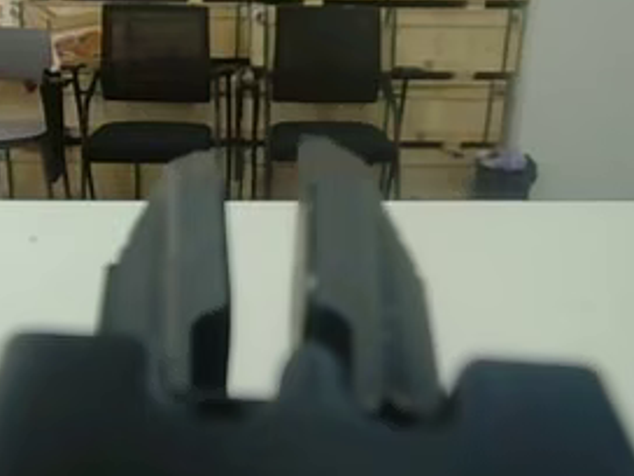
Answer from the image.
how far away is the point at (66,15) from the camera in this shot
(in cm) 275.9 centimetres
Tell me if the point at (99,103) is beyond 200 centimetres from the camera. yep
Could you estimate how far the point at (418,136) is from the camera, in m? 3.050 metres
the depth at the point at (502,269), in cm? 52.9 centimetres
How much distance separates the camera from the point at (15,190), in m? 2.422 metres
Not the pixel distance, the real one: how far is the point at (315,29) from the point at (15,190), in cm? 129.8 centimetres
